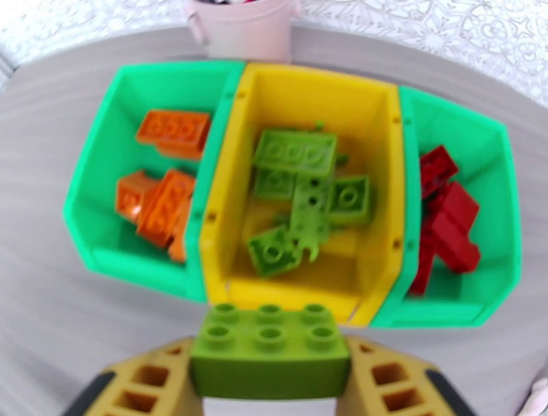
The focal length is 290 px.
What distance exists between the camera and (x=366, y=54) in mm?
294

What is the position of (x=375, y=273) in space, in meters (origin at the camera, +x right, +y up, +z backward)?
(0.068, -0.041, -0.174)

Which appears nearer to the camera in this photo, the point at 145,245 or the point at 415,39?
the point at 145,245

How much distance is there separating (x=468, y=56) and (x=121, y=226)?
508 mm

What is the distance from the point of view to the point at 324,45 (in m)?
0.30

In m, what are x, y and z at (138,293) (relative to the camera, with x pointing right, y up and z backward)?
(-0.123, -0.077, -0.236)

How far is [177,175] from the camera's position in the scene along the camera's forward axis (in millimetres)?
246

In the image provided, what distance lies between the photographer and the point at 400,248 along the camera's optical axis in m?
0.16

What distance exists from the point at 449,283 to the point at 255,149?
8.60 inches

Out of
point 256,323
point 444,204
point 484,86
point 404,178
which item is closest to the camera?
point 256,323

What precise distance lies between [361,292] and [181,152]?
19.1 cm

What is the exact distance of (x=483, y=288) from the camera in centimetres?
18.9

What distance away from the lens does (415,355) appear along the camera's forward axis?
212 mm

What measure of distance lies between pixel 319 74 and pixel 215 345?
0.19 metres

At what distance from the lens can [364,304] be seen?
7.03 inches

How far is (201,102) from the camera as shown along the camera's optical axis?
0.24 meters

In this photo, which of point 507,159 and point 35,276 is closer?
point 507,159

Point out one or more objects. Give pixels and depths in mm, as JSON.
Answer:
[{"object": "yellow-orange rectangular plastic bin", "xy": [218, 205], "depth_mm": 169}, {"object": "light green six-stud plastic brick", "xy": [270, 345], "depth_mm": 73}]
